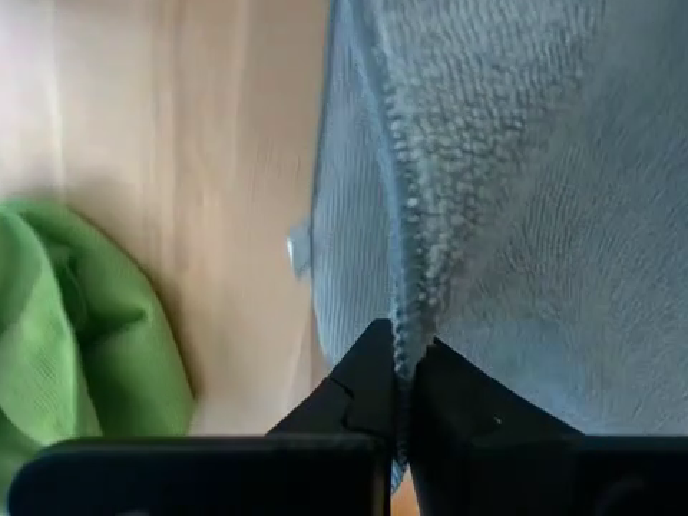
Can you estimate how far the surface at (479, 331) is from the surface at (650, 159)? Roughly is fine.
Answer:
The real-world distance between the surface at (650, 159) and the surface at (479, 331) is approximately 8 centimeters.
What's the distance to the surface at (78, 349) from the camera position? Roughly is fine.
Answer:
The distance from the camera to the surface at (78, 349) comes out to 20 centimeters.
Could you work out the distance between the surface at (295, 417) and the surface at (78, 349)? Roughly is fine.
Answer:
In the real scene, the surface at (295, 417) and the surface at (78, 349) are separated by 18 centimeters, point to point.
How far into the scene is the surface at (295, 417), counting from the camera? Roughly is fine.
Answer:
The distance from the camera to the surface at (295, 417) comes out to 6 centimeters.
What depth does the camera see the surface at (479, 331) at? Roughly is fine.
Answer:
The surface at (479, 331) has a depth from the camera of 17 centimeters.
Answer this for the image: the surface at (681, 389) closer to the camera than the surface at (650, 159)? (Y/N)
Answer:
N
